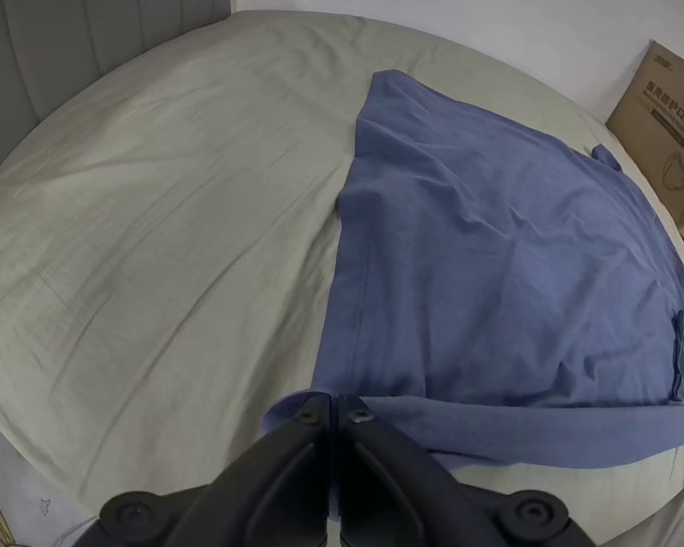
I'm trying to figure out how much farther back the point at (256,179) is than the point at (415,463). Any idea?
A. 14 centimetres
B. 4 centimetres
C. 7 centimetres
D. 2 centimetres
A. 14 centimetres
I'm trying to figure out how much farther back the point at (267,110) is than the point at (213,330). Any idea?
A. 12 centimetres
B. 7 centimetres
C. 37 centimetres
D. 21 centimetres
A. 12 centimetres
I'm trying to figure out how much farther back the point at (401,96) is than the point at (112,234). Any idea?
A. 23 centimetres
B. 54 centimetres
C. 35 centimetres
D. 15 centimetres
D. 15 centimetres
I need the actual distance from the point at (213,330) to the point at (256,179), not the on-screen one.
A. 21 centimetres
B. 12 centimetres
B. 12 centimetres
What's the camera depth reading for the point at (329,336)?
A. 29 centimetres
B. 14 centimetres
B. 14 centimetres
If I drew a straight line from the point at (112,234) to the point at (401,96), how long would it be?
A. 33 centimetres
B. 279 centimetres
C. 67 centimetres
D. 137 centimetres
A. 33 centimetres
